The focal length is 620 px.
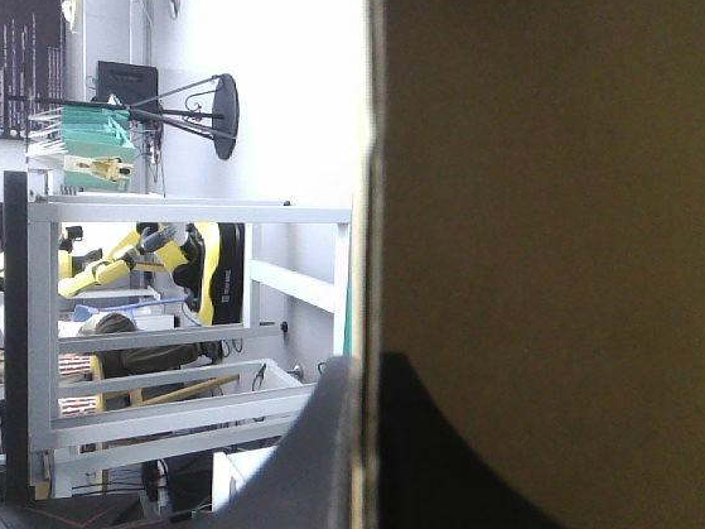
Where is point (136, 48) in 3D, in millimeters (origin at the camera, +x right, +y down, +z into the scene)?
(-1533, -1539, 4436)

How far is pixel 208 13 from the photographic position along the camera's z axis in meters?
3.559

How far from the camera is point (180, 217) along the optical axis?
166.7 cm

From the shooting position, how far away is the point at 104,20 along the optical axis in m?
4.313

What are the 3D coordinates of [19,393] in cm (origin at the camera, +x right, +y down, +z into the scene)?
(-75.7, 29.2, 146.5)

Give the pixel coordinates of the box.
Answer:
[570, 153]

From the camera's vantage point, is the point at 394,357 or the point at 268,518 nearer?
the point at 268,518

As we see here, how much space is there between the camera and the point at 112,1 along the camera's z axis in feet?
14.174

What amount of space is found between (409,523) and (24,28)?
4654 millimetres

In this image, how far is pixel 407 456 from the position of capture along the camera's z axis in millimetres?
82

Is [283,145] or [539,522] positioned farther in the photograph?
[283,145]

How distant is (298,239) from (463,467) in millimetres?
2648

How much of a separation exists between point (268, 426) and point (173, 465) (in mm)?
403

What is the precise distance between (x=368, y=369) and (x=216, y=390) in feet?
11.437

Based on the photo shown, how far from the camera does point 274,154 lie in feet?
9.294

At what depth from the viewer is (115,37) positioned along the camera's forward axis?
172.08 inches

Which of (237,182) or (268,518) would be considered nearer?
(268,518)

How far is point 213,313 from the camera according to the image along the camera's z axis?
3.428 meters
